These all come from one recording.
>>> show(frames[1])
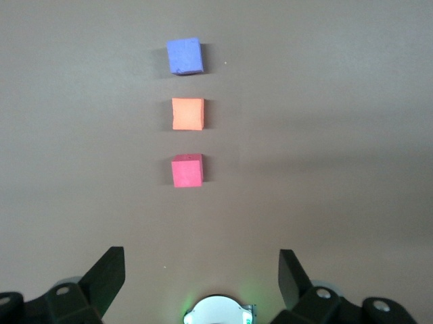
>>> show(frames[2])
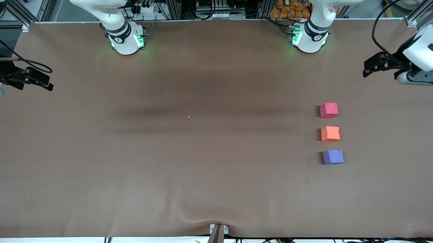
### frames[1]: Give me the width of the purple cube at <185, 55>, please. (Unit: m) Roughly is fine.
I'd say 0.06 m.

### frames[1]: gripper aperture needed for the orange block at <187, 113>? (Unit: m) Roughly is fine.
Something like 0.06 m.

